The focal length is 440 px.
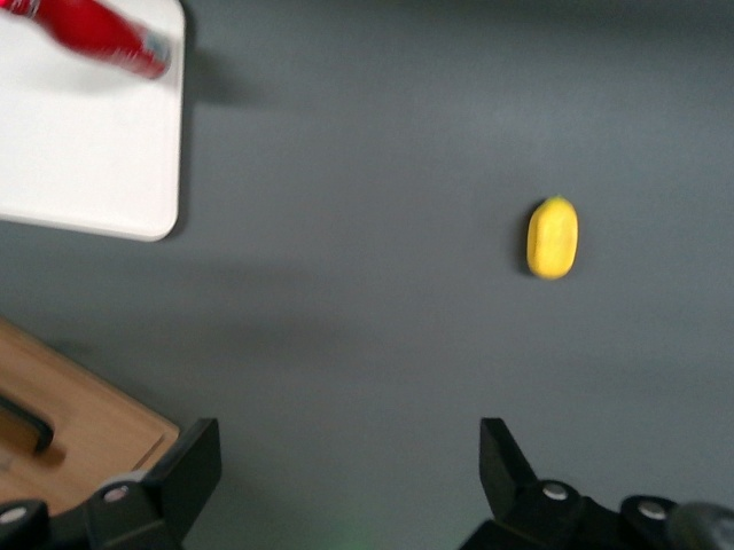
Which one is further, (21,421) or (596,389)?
(596,389)

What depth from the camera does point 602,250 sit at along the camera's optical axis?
0.507 m

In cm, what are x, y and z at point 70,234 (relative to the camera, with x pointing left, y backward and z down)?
(35.7, -51.8, -4.9)

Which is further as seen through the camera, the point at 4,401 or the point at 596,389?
the point at 596,389

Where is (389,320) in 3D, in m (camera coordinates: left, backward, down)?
(-0.021, -0.535, 0.054)

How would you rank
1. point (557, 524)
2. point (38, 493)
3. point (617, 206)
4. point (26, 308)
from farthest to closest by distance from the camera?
point (26, 308) > point (617, 206) > point (38, 493) > point (557, 524)

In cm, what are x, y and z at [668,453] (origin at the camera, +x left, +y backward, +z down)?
(-38.7, -57.2, 23.3)

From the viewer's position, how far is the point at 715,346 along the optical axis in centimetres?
53.4

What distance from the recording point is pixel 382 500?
0.601 meters

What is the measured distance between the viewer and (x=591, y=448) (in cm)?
57.3

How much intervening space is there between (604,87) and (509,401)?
0.379 metres

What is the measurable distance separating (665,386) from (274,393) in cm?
49.3

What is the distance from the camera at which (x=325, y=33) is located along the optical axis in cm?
45.7

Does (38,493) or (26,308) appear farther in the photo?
(26,308)

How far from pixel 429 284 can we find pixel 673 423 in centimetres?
36.8

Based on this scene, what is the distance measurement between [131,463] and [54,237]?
0.280m

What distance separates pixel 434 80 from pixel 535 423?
0.434 meters

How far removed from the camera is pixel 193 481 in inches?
4.71

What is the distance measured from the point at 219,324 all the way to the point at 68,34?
323mm

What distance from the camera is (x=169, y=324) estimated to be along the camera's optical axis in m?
0.544

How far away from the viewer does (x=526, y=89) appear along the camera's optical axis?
1.530ft

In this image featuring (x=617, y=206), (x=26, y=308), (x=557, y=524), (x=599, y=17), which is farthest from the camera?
(x=26, y=308)

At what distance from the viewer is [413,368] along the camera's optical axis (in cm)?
55.0
